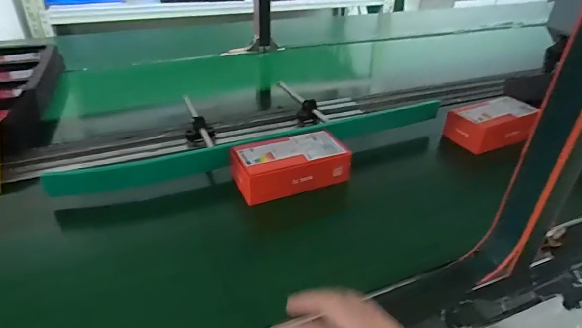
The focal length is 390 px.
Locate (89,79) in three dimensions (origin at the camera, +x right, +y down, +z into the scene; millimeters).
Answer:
(-1032, -430, 1998)

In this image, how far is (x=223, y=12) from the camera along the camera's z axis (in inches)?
83.21

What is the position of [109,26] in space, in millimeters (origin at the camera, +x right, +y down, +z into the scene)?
(-973, -736, 2098)

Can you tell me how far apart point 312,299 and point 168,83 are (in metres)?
1.832

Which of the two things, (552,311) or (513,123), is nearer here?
(552,311)

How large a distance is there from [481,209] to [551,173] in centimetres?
26.5

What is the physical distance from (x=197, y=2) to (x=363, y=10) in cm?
108.0

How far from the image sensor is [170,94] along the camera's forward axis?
6.603 ft

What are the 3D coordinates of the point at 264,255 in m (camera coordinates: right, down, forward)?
(-0.044, 0.151, 0.648)

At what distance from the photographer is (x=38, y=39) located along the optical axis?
67.92 inches

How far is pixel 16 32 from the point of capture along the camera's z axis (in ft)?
6.136

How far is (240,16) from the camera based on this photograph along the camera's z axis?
2144mm

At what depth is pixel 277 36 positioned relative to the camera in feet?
8.310

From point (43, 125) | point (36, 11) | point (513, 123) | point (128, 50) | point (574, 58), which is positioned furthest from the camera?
point (128, 50)

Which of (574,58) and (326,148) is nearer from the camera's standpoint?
(574,58)

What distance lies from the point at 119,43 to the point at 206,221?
5.710ft

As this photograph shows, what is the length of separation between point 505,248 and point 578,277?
12.1 cm

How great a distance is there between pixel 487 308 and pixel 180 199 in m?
0.469

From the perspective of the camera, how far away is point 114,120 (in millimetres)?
2148

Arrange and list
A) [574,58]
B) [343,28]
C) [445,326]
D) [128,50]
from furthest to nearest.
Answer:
[343,28] > [128,50] > [445,326] > [574,58]

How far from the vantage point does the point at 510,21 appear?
1.646 meters

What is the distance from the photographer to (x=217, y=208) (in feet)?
2.148

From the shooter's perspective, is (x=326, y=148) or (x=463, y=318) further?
(x=326, y=148)
